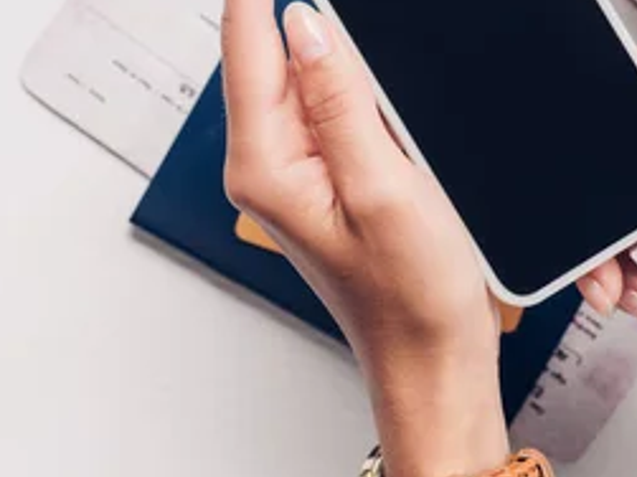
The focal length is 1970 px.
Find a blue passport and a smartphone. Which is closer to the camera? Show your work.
Blue passport: at (267, 272), depth ≈ 61.1 cm
Smartphone: at (483, 34), depth ≈ 53.0 cm
Compare the depths: 53.0 < 61.1
Closer: smartphone
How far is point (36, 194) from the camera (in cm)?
61.8
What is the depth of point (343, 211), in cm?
50.9
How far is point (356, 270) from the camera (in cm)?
51.3
